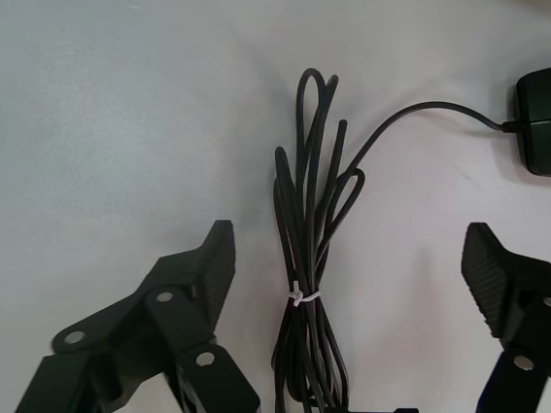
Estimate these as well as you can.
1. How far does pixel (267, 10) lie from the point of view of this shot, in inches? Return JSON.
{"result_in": 7.6}
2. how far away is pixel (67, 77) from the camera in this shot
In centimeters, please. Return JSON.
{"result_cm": 18.2}
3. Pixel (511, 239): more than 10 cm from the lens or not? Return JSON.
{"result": true}
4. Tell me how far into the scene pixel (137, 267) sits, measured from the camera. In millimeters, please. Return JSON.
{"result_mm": 181}
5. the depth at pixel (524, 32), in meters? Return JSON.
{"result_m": 0.207}
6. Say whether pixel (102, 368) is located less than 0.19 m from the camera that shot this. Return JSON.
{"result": true}
